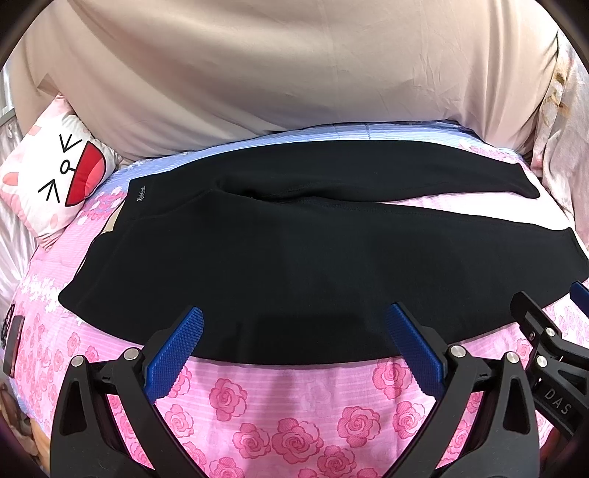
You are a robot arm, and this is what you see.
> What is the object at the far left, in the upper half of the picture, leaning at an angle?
A pillow with a cartoon face
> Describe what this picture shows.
A black long-sleeved garment lies spread out on a pink sheet with roses, with a cartoon-face pillow to the left, beige fabric behind, and black gripper parts with blue pads in the foreground.
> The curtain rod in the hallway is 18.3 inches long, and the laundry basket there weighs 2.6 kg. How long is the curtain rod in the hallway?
18.3 inches
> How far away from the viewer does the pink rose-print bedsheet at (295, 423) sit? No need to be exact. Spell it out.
Five inches
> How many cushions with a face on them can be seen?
One
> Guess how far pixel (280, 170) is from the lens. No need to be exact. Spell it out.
Fourteen inches
